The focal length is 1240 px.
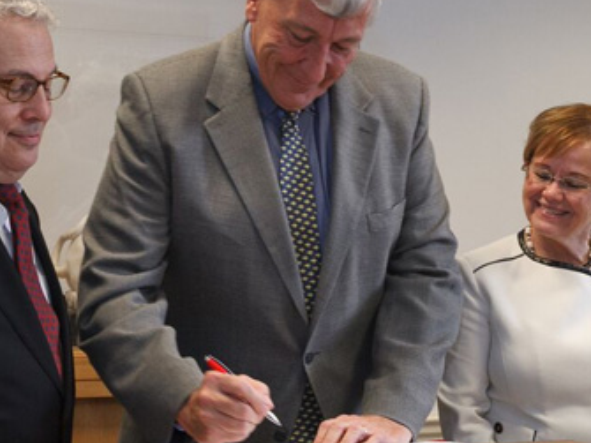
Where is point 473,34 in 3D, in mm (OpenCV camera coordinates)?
(587, -616, 4096)

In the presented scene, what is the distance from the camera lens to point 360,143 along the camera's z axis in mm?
2004

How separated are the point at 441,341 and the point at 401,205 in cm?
23

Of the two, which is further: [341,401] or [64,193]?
[64,193]

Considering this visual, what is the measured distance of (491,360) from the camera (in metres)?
2.46

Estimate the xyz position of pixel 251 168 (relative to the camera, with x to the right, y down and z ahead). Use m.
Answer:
(-0.07, -0.08, 1.92)

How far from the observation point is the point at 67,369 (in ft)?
6.18

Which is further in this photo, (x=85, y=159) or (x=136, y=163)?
(x=85, y=159)

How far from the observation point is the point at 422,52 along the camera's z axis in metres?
4.03

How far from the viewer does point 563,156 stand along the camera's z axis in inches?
101

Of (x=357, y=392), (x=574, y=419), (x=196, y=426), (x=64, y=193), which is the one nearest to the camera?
(x=196, y=426)

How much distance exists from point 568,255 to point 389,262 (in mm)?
651

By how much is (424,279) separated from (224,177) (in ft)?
1.22

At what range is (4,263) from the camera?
178 cm

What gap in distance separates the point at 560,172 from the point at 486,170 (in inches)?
61.4

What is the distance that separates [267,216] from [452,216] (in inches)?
86.3

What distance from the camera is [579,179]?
2.54 metres

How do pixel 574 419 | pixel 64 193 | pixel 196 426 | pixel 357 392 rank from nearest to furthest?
pixel 196 426
pixel 357 392
pixel 574 419
pixel 64 193

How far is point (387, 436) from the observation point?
71.4 inches

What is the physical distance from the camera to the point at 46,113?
1916mm

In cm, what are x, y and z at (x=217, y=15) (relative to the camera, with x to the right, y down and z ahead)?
(-24, -63, 381)

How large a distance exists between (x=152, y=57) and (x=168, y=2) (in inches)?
6.9

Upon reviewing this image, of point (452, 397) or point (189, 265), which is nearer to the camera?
point (189, 265)
